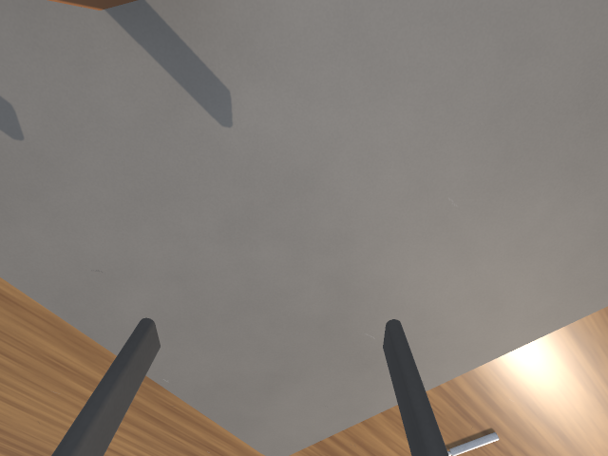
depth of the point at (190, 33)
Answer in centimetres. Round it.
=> 10 centimetres
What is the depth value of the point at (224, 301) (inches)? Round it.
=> 6 inches
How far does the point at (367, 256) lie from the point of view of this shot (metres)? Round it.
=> 0.13 metres
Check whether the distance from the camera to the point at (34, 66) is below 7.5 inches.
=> yes
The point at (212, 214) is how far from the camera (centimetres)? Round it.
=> 12 centimetres
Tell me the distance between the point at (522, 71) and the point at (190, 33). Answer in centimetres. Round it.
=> 10 centimetres
